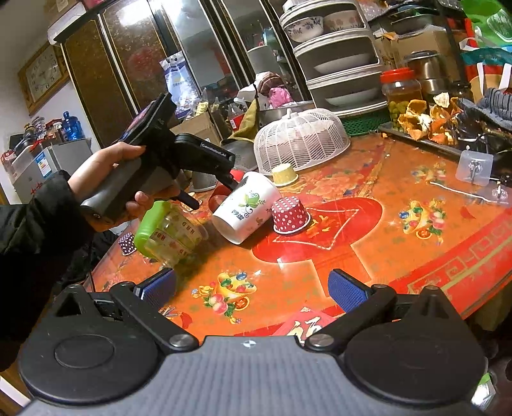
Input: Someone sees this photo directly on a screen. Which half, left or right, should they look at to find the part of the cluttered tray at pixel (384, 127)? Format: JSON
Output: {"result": "right"}
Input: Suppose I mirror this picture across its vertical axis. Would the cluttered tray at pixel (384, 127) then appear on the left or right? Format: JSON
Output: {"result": "left"}
